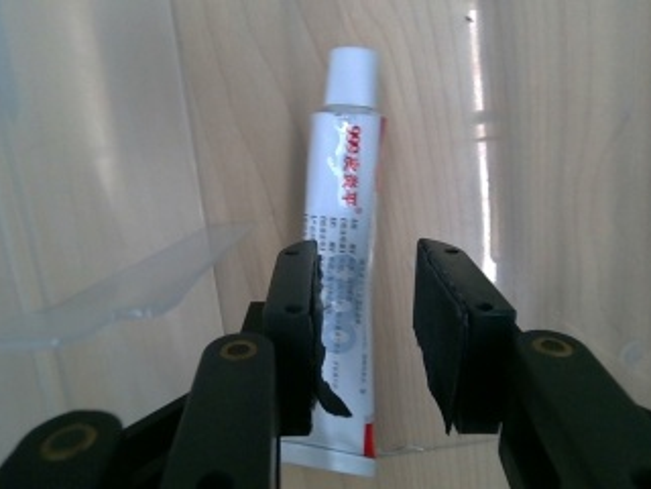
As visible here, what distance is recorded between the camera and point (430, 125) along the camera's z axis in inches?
5.65

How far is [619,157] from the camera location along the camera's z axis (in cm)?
14.7

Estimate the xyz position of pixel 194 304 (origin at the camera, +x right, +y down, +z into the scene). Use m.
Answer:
(-0.045, 0.021, 0.153)

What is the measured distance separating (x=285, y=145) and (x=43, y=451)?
0.109m

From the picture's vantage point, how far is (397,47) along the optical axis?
0.139m

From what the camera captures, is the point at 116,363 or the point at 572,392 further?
the point at 116,363

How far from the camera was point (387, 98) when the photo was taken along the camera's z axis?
5.57 inches

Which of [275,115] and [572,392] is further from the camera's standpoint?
[275,115]

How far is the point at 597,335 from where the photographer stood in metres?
0.159

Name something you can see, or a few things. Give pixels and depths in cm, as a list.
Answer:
- white tube [344,253]: 12.0 cm

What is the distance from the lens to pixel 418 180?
14.7 cm

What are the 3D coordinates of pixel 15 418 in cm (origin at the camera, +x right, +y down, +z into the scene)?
(-11.1, 6.2, 15.8)

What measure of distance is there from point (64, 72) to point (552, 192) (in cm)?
16.3

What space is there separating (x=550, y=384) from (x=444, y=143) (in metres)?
0.099

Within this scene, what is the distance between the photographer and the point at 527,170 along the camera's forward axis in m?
0.147

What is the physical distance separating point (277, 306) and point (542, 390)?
4.3 centimetres

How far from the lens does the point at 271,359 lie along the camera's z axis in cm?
6.9

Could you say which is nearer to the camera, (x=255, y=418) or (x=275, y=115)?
(x=255, y=418)
